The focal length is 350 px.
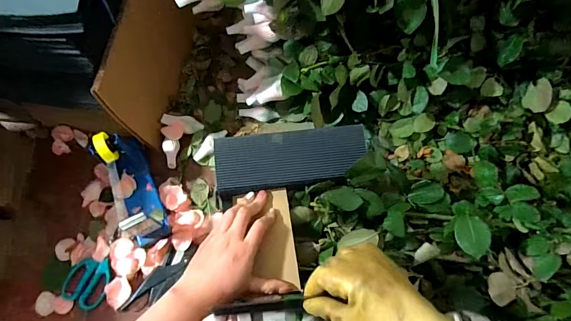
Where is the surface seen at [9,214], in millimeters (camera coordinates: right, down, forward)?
(-509, 100, 653)

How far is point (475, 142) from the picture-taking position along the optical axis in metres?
0.667

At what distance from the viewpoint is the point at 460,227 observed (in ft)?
1.536

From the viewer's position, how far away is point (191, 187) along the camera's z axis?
68.8 centimetres

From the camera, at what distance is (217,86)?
0.759 meters

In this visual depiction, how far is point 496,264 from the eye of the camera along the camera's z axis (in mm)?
486

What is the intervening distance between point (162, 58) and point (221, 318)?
0.512 m

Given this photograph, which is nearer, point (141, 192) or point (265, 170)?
point (265, 170)

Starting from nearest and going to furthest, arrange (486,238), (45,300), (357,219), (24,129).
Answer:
(486,238)
(357,219)
(45,300)
(24,129)

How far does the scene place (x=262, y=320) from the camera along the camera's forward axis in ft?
1.968

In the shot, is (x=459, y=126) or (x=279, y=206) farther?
(x=459, y=126)

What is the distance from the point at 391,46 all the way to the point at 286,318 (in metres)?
0.509

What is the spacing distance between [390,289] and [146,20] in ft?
2.091

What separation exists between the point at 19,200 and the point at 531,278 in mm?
855

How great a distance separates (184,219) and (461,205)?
46.2 centimetres

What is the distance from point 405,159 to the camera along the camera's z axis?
0.689 metres

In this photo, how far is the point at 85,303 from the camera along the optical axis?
1.995ft

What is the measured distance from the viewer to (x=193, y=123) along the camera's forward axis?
0.722 meters

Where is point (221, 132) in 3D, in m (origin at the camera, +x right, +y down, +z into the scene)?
(-0.127, -0.057, 0.710)

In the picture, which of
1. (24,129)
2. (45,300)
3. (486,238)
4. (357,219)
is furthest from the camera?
(24,129)

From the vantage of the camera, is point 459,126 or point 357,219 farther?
point 459,126

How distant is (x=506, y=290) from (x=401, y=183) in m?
0.196

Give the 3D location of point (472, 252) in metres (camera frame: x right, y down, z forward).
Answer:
(0.236, 0.116, 0.446)
